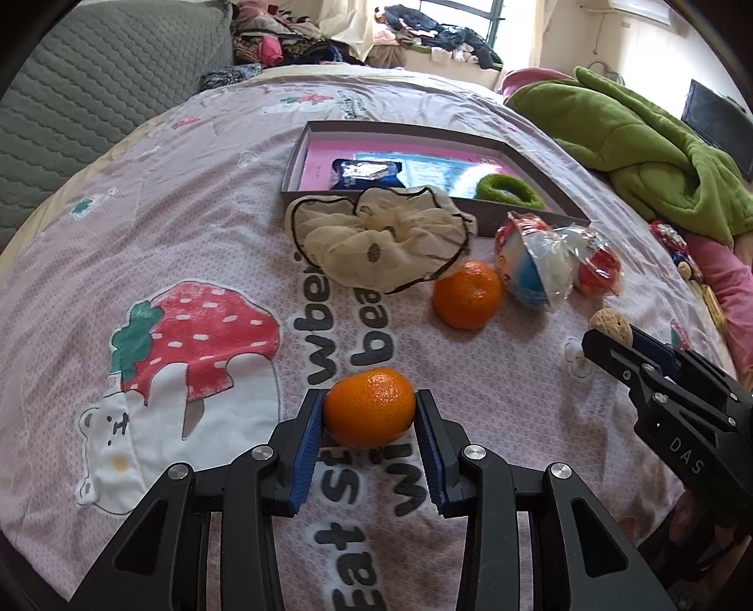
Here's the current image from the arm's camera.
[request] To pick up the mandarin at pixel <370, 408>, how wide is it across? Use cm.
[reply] Approx. 3.7 cm.
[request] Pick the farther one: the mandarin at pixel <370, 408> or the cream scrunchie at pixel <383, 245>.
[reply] The cream scrunchie.
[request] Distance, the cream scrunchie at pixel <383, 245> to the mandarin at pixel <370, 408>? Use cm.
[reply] Approx. 7.9 cm.
